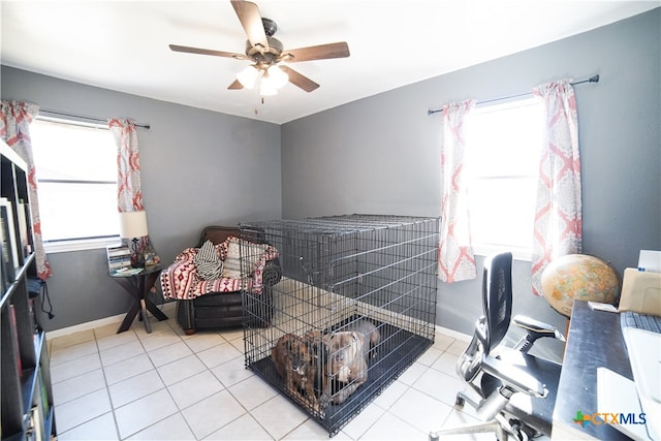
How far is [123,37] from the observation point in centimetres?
194

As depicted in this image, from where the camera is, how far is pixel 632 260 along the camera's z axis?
1.79 m

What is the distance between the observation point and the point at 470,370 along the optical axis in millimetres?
1356

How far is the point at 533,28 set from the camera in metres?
1.86

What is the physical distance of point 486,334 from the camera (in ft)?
4.16

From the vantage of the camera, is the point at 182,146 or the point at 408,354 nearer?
the point at 408,354

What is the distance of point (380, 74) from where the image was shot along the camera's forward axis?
2.59 m

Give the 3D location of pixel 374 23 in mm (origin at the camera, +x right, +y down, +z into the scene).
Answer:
(291, -1307, 1796)

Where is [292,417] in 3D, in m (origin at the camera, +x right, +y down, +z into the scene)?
(-0.24, 1.25, 1.72)

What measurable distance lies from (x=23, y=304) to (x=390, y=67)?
9.28 ft

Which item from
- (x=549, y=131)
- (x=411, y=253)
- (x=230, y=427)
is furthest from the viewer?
(x=411, y=253)

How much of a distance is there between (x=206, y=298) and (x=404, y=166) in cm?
243

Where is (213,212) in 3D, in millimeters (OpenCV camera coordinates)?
(-1580, -111, 3652)

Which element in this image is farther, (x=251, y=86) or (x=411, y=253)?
(x=411, y=253)

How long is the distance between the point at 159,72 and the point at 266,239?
6.02ft

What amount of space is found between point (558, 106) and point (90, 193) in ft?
14.0

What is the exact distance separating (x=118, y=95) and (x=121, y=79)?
37 cm

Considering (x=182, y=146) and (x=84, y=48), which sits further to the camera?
(x=182, y=146)

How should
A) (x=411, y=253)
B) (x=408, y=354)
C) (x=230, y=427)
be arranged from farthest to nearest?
(x=411, y=253) > (x=408, y=354) > (x=230, y=427)

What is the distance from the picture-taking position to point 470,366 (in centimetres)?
137

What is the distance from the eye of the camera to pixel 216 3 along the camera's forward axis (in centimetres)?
159

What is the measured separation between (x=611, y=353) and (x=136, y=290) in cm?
355

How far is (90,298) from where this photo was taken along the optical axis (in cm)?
284
